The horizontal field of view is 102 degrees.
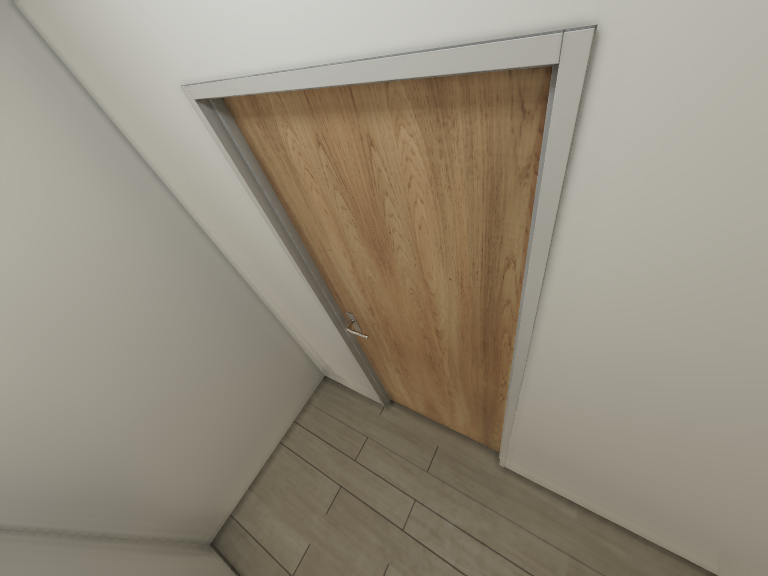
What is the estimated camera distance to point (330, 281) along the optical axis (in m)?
1.268

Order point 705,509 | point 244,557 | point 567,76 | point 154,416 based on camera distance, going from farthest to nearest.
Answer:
point 244,557, point 154,416, point 705,509, point 567,76

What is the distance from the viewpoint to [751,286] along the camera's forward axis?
0.440 meters

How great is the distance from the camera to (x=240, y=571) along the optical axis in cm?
176.5

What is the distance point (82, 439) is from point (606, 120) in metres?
1.849

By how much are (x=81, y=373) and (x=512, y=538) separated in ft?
6.797

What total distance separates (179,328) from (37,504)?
75.2 cm

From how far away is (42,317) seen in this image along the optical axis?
103.2 centimetres

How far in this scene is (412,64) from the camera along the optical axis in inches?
17.45

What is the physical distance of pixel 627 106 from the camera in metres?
0.365

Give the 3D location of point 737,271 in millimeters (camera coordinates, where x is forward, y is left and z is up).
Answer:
(435, -495, 23)

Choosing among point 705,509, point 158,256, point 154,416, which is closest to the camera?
point 705,509

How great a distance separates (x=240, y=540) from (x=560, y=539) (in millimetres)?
1789

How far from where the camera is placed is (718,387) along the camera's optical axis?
60.1 cm

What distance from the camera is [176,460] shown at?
1.568m

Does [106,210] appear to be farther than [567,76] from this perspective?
Yes

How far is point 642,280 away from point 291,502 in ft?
7.220

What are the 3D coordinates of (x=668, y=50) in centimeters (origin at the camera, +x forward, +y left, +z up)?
(31.7, -29.0, 24.2)

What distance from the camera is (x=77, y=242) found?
106.0 centimetres

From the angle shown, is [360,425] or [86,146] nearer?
[86,146]

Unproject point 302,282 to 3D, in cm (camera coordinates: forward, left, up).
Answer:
(127.1, 33.4, 2.3)

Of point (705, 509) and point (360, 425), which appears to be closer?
point (705, 509)

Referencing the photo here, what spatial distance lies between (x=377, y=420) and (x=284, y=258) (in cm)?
144.3
